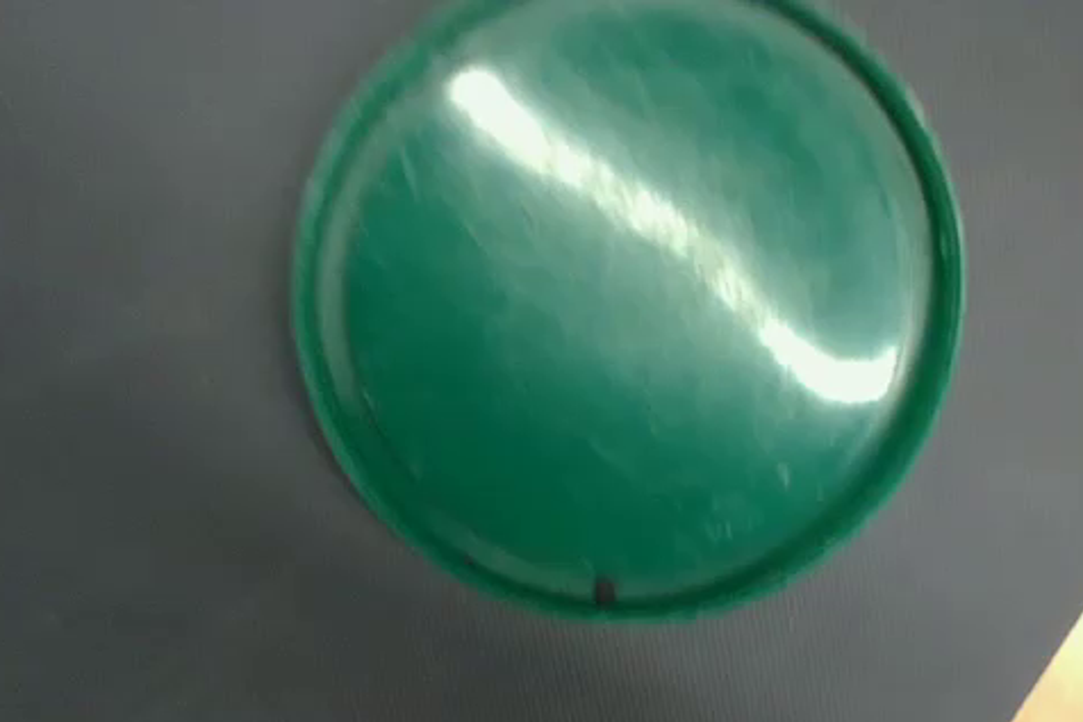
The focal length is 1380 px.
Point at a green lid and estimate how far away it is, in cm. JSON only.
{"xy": [626, 297], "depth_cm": 18.7}
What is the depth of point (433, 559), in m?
0.19
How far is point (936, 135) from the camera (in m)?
0.19
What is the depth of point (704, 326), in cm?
18.9
